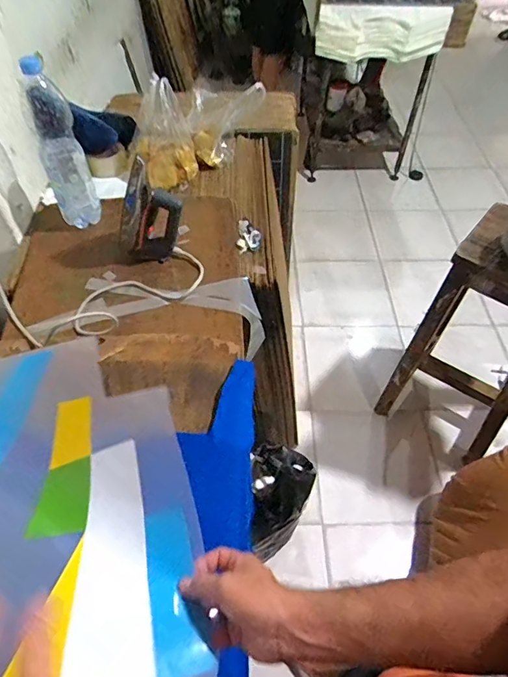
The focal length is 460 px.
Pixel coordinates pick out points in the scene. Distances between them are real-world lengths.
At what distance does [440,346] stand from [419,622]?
5.343 ft

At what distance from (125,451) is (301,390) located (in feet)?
4.347

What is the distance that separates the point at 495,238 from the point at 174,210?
0.749 metres

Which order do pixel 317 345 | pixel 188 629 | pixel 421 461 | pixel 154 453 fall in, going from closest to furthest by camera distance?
1. pixel 188 629
2. pixel 154 453
3. pixel 421 461
4. pixel 317 345

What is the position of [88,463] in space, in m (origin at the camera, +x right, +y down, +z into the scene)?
(-0.187, 0.141, 0.523)

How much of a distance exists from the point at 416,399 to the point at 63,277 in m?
1.323

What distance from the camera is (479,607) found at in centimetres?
38.0

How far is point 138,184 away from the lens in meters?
0.891

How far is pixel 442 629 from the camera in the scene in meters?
0.384

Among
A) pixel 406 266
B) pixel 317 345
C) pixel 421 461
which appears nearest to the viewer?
pixel 421 461

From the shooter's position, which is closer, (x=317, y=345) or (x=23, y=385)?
(x=23, y=385)

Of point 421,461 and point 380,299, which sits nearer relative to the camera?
point 421,461

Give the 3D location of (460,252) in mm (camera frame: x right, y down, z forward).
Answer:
(500, -209, 1124)

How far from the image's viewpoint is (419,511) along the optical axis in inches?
56.88

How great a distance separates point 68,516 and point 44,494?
0.036 m

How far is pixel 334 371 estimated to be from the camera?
5.884ft

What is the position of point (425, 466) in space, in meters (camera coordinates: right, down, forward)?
(0.591, 0.440, 1.599)

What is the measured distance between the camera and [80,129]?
114.7 centimetres

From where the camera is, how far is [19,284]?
95.8 centimetres

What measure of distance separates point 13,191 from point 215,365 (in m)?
0.629

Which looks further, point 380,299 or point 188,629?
point 380,299

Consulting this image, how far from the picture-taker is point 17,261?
3.337 ft

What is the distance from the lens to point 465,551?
3.883ft
